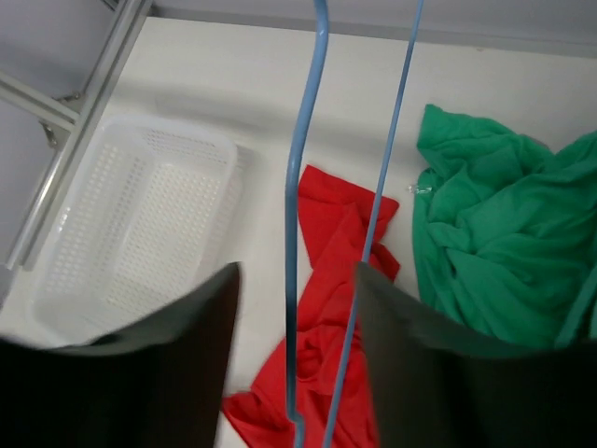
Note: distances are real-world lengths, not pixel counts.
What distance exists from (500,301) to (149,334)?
380mm

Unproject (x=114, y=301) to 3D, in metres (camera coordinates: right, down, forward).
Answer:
(-0.312, 0.122, 0.608)

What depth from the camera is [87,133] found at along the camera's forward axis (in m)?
0.71

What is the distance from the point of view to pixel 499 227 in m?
0.39

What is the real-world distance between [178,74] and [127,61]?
5.64 inches

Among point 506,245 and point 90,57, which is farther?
point 90,57

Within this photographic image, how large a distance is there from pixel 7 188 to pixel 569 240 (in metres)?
0.88

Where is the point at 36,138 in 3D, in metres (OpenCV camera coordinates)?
(-0.502, -0.172, 0.687)

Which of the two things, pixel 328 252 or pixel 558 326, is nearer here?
pixel 558 326

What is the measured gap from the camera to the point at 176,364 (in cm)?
6.9

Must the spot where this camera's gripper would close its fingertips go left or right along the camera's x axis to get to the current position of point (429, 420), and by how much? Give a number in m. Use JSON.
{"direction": "right", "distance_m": 0.025}

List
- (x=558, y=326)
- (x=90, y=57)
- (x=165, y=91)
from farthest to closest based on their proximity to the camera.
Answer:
(x=90, y=57), (x=165, y=91), (x=558, y=326)

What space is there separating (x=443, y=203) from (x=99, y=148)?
514mm

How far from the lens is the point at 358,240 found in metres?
0.45

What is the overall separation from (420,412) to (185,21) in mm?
818

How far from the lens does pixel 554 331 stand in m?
0.34

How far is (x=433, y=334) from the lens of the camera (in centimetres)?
7.7

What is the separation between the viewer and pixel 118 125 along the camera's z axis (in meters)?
0.56

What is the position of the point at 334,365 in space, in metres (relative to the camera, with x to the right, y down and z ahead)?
(0.039, 0.155, 0.412)

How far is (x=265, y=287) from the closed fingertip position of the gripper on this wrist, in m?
0.40

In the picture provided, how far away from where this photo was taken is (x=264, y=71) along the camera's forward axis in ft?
2.04

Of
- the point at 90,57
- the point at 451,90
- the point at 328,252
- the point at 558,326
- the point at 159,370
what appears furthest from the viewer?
the point at 90,57

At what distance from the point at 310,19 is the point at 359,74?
152 mm

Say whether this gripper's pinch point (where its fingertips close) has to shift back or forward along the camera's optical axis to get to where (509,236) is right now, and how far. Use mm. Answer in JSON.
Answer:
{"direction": "forward", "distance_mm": 227}

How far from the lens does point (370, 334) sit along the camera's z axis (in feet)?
0.35

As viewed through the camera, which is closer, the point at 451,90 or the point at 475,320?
the point at 475,320

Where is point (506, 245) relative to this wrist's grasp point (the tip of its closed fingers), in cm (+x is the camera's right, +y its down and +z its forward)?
(21.7, 0.0, 22.6)
